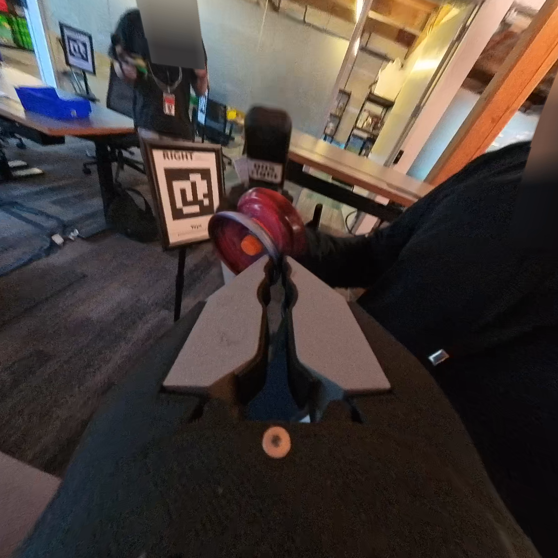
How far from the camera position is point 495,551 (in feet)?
0.123

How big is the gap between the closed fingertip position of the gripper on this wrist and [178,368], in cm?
9.7

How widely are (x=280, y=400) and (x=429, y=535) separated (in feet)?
1.330

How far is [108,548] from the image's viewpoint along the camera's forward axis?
0.123 feet

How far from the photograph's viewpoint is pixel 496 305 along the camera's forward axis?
213mm

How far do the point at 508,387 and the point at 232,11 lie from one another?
3775 mm

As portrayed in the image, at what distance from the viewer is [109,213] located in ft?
6.131

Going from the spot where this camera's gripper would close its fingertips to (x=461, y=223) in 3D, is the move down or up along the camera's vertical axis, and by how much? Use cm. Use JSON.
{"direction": "up", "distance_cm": 4.8}

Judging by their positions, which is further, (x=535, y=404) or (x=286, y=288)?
(x=535, y=404)

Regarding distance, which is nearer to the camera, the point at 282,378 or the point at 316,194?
the point at 282,378

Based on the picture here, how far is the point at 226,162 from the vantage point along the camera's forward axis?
4169mm

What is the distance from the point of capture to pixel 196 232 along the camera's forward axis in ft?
2.646

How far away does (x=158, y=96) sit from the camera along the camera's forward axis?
1.550 meters

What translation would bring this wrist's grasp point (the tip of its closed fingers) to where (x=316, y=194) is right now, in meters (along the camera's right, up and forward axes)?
(0.722, 1.612, 4.375)

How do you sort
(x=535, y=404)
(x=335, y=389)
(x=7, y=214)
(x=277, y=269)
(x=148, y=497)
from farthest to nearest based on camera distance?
(x=7, y=214), (x=535, y=404), (x=277, y=269), (x=335, y=389), (x=148, y=497)

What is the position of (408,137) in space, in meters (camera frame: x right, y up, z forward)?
(1.458, 1.599, 2.641)

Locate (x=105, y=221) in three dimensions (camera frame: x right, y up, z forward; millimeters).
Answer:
(-1430, 472, 1935)

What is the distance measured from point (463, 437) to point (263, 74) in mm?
3592

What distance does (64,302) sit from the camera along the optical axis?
1384 millimetres

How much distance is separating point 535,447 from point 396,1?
24.470 ft

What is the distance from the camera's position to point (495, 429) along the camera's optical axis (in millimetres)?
189

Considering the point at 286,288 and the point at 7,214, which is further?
the point at 7,214

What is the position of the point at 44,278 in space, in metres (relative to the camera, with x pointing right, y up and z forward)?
(-1.461, 0.001, 1.458)

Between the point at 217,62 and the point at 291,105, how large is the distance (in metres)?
0.990

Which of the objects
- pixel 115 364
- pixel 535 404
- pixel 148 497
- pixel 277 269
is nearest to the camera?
pixel 148 497

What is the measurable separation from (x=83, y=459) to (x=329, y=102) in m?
3.414

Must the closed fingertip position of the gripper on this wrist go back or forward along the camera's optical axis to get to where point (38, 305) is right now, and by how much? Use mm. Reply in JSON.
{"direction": "forward", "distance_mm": 1172}
